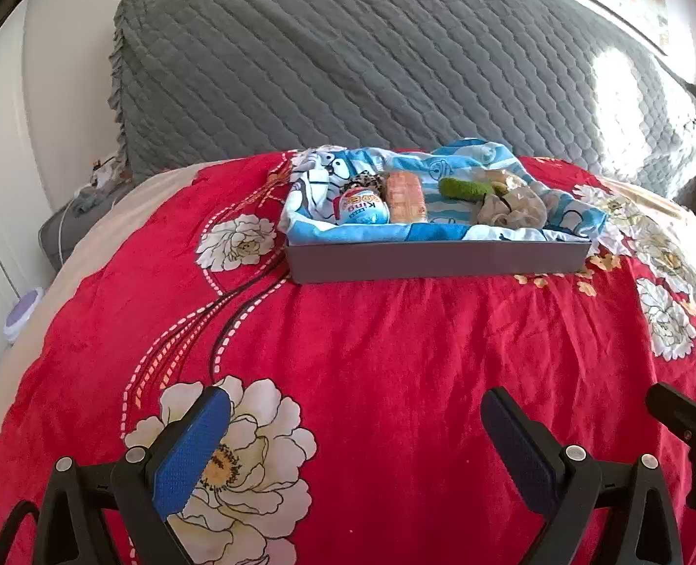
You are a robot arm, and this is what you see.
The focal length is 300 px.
**Report the depth value at pixel <437, 228>. Use centimetres. A rough figure will do.**
That's 24 cm.

**Report the depth value at pixel <421, 139>. Use centimetres. A rough figure will do.**
That's 61 cm.

**Report the depth value at pixel <224, 323>. Use centimetres. A rough figure will do.**
That's 23 cm.

**Report the depth value at pixel <462, 303>. Use centimetres. A rough figure will do.**
That's 23 cm.

**Report the depth value at pixel <524, 123>. Use centimetres. A rough figure will do.**
That's 58 cm.

